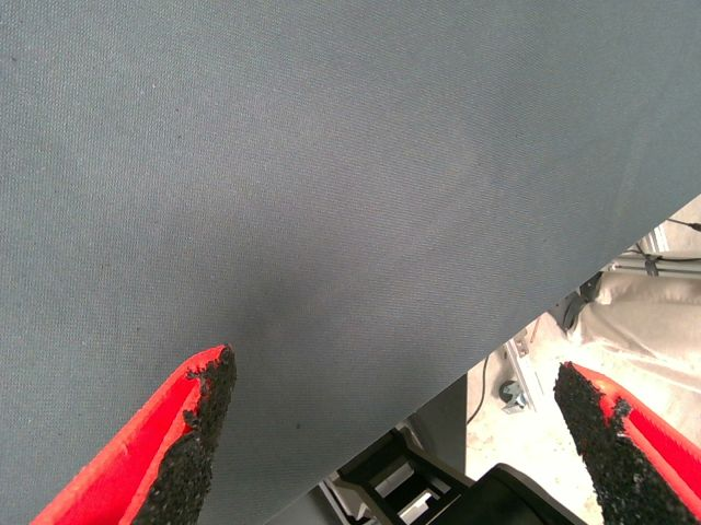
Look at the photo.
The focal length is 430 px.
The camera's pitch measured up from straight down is 23°.
